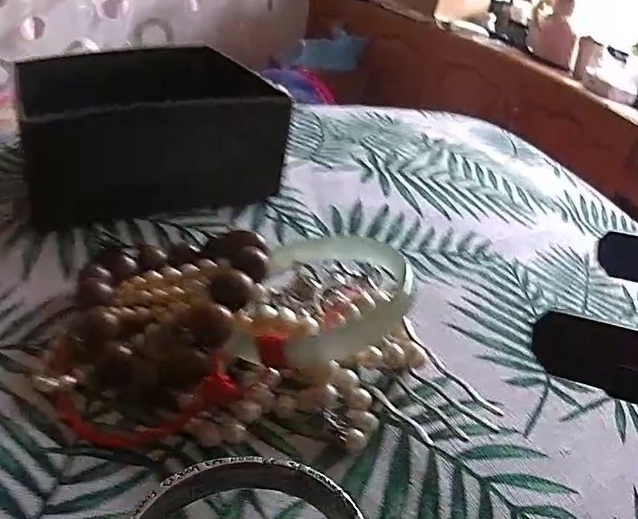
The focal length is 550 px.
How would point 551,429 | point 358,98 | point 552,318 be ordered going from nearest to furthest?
1. point 552,318
2. point 551,429
3. point 358,98

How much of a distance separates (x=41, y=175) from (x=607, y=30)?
6.170 ft

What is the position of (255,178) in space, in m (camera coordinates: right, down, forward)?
(-0.031, -0.042, 0.278)

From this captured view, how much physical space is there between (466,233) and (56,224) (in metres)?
0.214

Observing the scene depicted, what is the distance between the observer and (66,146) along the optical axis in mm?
212

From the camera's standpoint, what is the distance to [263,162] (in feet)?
0.901

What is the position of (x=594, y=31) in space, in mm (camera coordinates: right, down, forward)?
(891, -780, 1528)

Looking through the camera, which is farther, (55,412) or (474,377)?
(474,377)

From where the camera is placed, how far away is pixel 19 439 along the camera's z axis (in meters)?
0.141

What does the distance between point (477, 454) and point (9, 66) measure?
211.0 centimetres

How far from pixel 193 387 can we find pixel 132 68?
0.806ft

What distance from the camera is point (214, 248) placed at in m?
0.200

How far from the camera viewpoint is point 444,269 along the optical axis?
26.7 cm

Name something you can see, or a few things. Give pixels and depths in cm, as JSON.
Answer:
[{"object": "open black box", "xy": [148, 136], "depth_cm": 23.2}, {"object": "wooden sideboard", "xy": [559, 105], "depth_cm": 136.6}]

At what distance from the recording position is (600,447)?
18.8 cm

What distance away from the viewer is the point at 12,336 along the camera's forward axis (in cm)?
17.6

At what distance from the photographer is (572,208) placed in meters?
0.390

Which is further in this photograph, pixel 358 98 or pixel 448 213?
pixel 358 98
